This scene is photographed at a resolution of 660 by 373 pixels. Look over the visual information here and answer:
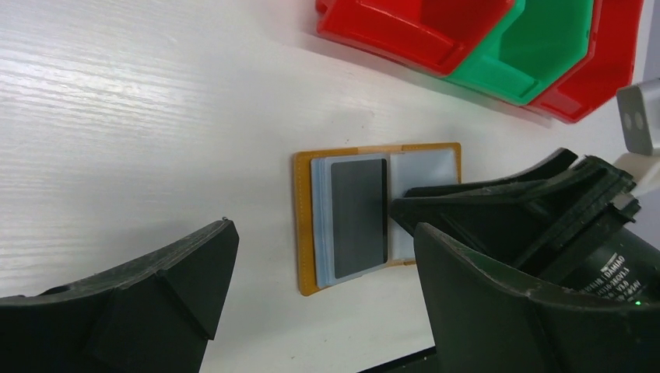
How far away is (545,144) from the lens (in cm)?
43.7

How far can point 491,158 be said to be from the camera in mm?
370

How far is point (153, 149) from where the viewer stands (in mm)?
184

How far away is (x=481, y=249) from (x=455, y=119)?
165 mm

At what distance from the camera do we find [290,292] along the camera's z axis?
24.3cm

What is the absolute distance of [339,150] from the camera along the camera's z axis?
0.789 feet

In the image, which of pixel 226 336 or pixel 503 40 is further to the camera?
pixel 503 40

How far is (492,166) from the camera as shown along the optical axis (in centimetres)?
37.3

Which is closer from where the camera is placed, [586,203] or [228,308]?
[586,203]

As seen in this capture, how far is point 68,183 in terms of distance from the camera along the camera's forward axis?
165mm

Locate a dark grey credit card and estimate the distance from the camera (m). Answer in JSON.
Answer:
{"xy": [358, 219], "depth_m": 0.256}

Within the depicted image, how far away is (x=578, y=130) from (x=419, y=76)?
343 millimetres

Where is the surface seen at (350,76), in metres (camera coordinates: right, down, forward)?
(0.012, -0.086, 0.254)

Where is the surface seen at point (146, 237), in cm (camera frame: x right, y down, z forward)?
(-10.5, 2.6, 18.7)

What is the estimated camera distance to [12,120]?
0.151 meters

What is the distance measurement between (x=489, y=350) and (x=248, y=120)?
0.598 feet

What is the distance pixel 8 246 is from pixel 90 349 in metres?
0.139

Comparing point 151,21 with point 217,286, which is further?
point 151,21
